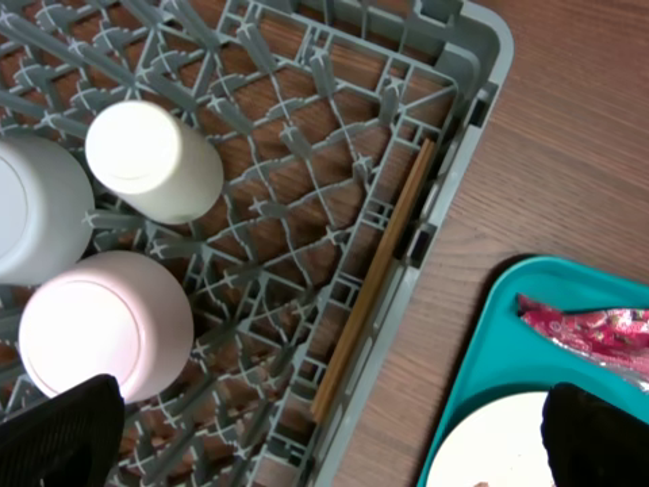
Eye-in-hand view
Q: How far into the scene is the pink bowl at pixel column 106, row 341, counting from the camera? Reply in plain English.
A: Along the camera's viewing axis, the pink bowl at pixel column 106, row 341 is 0.295 m out.
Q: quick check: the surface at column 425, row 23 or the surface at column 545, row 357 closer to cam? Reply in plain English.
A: Of the surface at column 425, row 23 and the surface at column 545, row 357, the shallower in depth is the surface at column 425, row 23.
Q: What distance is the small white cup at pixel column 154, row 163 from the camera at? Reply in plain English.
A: Looking through the camera, the small white cup at pixel column 154, row 163 is about 0.265 m away.
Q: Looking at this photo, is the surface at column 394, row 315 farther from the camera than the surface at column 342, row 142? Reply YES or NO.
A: NO
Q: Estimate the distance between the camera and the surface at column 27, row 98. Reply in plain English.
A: From where the picture was taken, the surface at column 27, row 98 is about 0.386 m away.
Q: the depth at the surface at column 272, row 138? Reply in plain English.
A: The photo places the surface at column 272, row 138 at a depth of 0.372 m.
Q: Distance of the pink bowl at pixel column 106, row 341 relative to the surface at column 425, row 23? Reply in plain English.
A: Measured in 3D, the distance from the surface at column 425, row 23 to the pink bowl at pixel column 106, row 341 is 0.300 m.
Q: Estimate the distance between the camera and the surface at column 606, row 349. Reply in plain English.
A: By my estimate, the surface at column 606, row 349 is 0.345 m from the camera.
